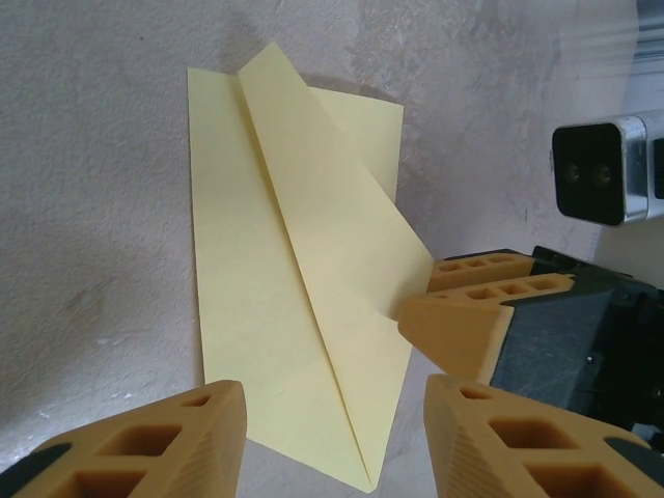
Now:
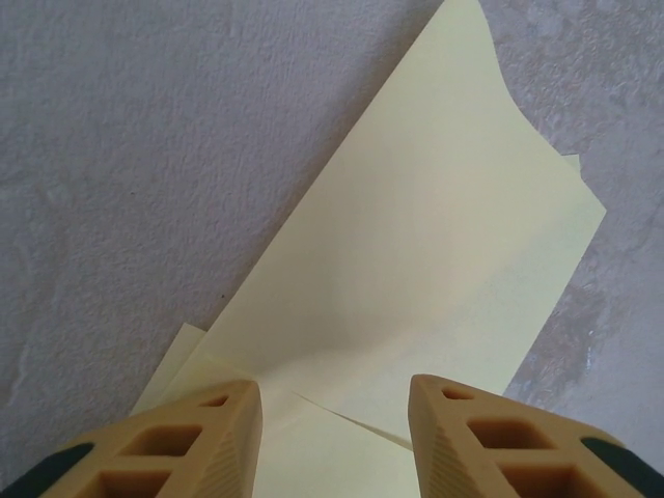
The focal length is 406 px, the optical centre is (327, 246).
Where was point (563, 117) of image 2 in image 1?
[413, 24]
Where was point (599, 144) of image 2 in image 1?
[433, 59]
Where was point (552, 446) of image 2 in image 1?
on the gripper
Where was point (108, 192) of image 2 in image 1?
out of view
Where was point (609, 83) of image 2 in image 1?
[442, 14]
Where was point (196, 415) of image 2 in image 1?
on the gripper
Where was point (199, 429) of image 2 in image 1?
on the gripper
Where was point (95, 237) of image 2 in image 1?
out of view
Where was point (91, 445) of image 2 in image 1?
on the gripper
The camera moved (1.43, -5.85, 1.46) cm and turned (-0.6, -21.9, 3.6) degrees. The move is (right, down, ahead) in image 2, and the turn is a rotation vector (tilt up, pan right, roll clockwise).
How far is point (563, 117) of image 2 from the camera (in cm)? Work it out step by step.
In image 1: (413, 24)
Lens distortion: small
Without the rotation = (413, 24) rotated by (0.6, 21.9, -3.6) degrees = (582, -31)
Shift in y = -31 - 117 = -148 px
Pixels from centre = -31 - 246 = -277 px
Depth = (focal length · move down - pixels from centre · move ahead) / shift = (406 · (-5.85) - (-277) · 1.46) / (-148) = (-2375.1 - (-404.42)) / (-148) = -1970.68 / (-148) = 13.3 cm
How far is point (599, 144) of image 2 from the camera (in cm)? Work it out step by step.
In image 1: (433, 59)
Lens distortion: small
Without the rotation = (433, 59) rotated by (0.6, 21.9, -3.6) degrees = (613, 3)
Shift in y = 3 - 144 = -141 px
Pixels from centre = 3 - 246 = -243 px
Depth = (focal length · move down - pixels from centre · move ahead) / shift = (406 · (-5.85) - (-243) · 1.46) / (-141) = (-2375.1 - (-354.78)) / (-141) = -2020.32 / (-141) = 14.3 cm
